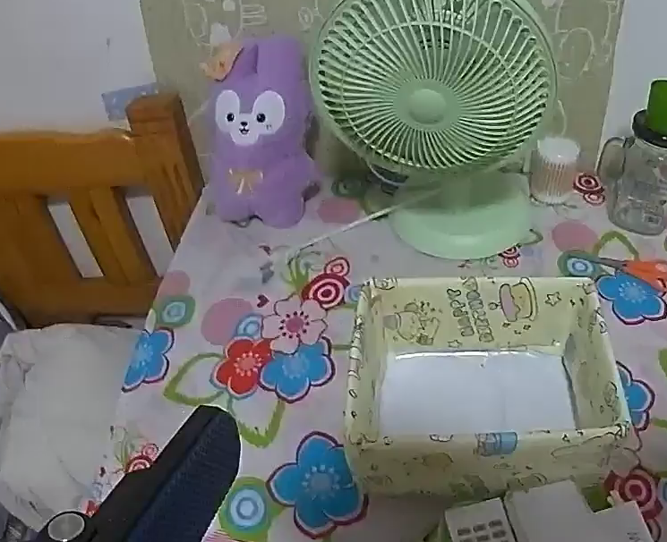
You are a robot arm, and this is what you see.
Input: Please tell me the depth of the pale green patterned box at (485, 452) as seen from the camera. Give it in centimeters.
Output: Looks like 34.1 centimetres.
Input: Identify the one closer to the camera: the surface at (321, 332) or the green desk fan at (436, 112).
Output: The green desk fan at (436, 112) is closer to the camera.
Input: What's the distance to the bed at (11, 219) from the camera position, in centimeters?
Output: About 83.3 centimetres.
Input: Is the surface at (634, 412) further away from the camera than the cotton-swab jar at (554, 170)?
Output: No
Input: Is it the surface at (82, 202) or the surface at (562, 181) that's farther from the camera?
Output: I'd go with the surface at (82, 202).
Input: The surface at (199, 138) vs the purple plush at (261, 134), which is nearer the lens?
Output: The purple plush at (261, 134) is closer.
Input: How much distance lies between the cotton-swab jar at (554, 170) and the bed at (11, 219), point to point, in centimeters?
Output: It comes to 85.9 centimetres.
Input: Camera distance of the surface at (546, 44), in centimeters?
Output: Close to 39.3 centimetres.
